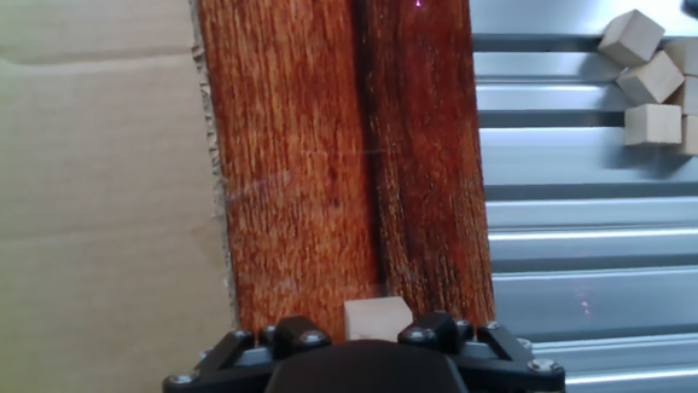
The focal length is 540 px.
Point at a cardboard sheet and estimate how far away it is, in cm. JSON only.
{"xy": [106, 294], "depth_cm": 25.6}
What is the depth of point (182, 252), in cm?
26.1
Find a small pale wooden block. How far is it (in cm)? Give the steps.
Position in the image: (634, 32)
Opposite edges: (608, 24), (653, 52)
Size in pixels = sqrt((653 - 608)^2 + (52 - 24)^2) = 53 px
Real size: about 2.7 cm
Depth = focal length * real size / size in pixels = 540 * 2.7 / 53 = 27.5 cm
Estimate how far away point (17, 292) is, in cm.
25.0
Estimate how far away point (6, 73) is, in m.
0.25
